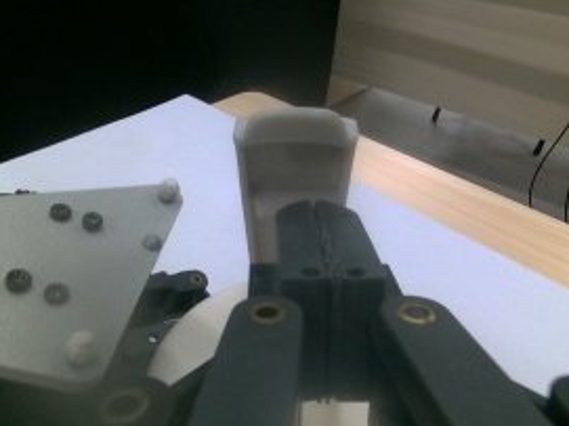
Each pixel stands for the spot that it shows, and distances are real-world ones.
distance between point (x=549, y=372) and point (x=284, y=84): 118.4 centimeters.
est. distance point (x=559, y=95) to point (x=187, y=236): 126.9 centimeters.
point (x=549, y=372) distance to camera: 25.4 centimeters.
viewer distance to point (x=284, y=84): 133.4 centimeters.
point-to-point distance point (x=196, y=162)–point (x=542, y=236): 30.3 centimeters.
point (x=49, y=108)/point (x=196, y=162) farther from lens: Point (x=49, y=108).
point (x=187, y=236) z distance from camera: 33.8 centimeters.
